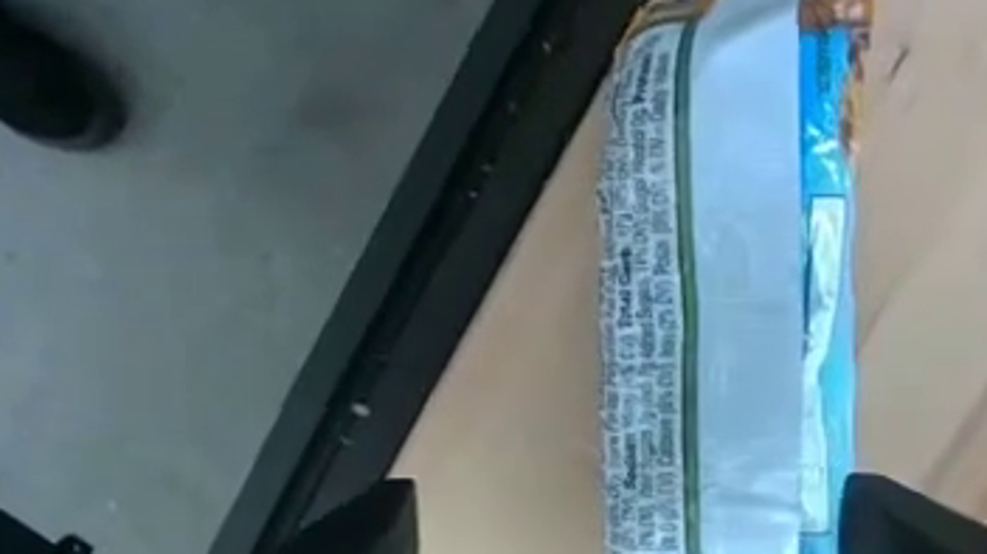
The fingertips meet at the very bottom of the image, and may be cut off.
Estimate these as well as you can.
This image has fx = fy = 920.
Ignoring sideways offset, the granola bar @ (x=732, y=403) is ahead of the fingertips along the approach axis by 13 millimeters.
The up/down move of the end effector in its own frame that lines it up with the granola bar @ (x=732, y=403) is 11 millimeters up.
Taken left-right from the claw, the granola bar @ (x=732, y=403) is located 11 millimeters right.
